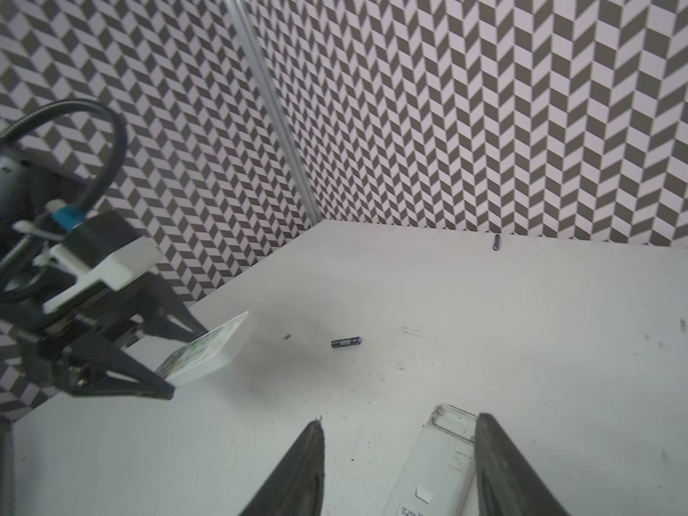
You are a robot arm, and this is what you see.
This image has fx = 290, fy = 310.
Estimate the camera's range to the spot at [167, 326]. Report lengths in millimeters. A rough figure will do. Write numbers in words.

Three hundred fourteen millimetres.

Range to the spot at [650, 381] in millimeters? A rough figure will do. Write numbers in words.

Two hundred twenty millimetres.

Please report the distance between the lens and the spot at [574, 351]. Report lengths in millimeters. A rough figure will do. Write numbers in words.

Two hundred seventy-three millimetres.

Measure the straight-line distance from the spot at [650, 381] to the spot at [574, 351]. Report lengths in millimeters. A rough figure will do. Write numbers in words.

Sixty-five millimetres.

How far does the spot at [309, 129] lie from the point of view of this shot in millimeters? A rough figure will do. Write numbers in words.

Seven hundred eighty-one millimetres.

What's the depth of the spot at [67, 13] in this frame in millimeters? A rough figure will do. Write numbers in words.

Five hundred eighty-six millimetres.

Please give distance of the spot at [682, 374] from the spot at [67, 13]. Report lengths in millimeters. A rough figure will do. Write numbers in words.

Nine hundred seventy-one millimetres.

